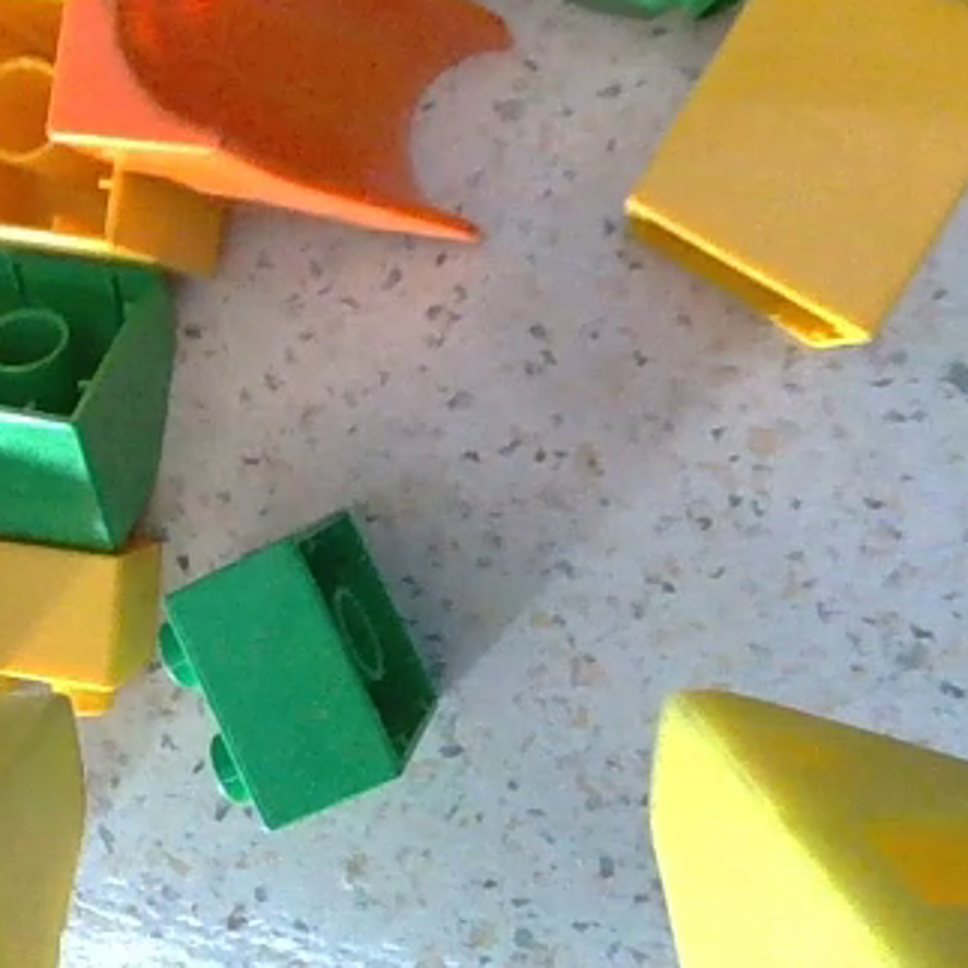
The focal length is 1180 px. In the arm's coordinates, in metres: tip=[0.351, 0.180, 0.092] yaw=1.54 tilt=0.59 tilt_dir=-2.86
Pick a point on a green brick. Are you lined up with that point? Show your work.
Green brick: at (292, 639)
Going straight down, the gripper lands at: (475, 606)
Error right in the picture ~ -0.019 m
Error up in the picture ~ -0.001 m
Picture right, in the arm's axes = (cos(yaw), sin(yaw)) = (cos(1.54), sin(1.54)) = (0.031, 1.000)
Picture up, in the arm's axes = (-sin(yaw), cos(yaw)) = (-1.000, 0.031)
Move = error right * picture right + error up * picture up = -0.019 * (0.031, 1.000) + (-0.001) * (-1.000, 0.031) = (0.000, -0.019) m
Goal = tip + move = (0.351, 0.180) + (0.000, -0.019) = (0.351, 0.161) m
Length of the move = sqrt(0.000**2 + (-0.019)**2) = 0.019 m
Lined up (within 0.02 m)? 0.019 < 0.02, so yes
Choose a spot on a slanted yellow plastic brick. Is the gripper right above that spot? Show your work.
Slanted yellow plastic brick: at (858, 94)
Going straight down, the gripper lands at: (475, 606)
Error right in the picture ~ 0.048 m
Error up in the picture ~ 0.062 m
Picture right, in the arm's axes = (cos(yaw), sin(yaw)) = (cos(1.54), sin(1.54)) = (0.031, 1.000)
Picture up, in the arm's axes = (-sin(yaw), cos(yaw)) = (-1.000, 0.031)
Move = error right * picture right + error up * picture up = 0.048 * (0.031, 1.000) + 0.062 * (-1.000, 0.031) = (-0.061, 0.050) m
Goal = tip + move = (0.351, 0.180) + (-0.061, 0.050) = (0.290, 0.230) m
Length of the move = sqrt((-0.061)**2 + 0.050**2) = 0.079 m
Lined up (within 0.02 m)? 0.079 >= 0.02, so no
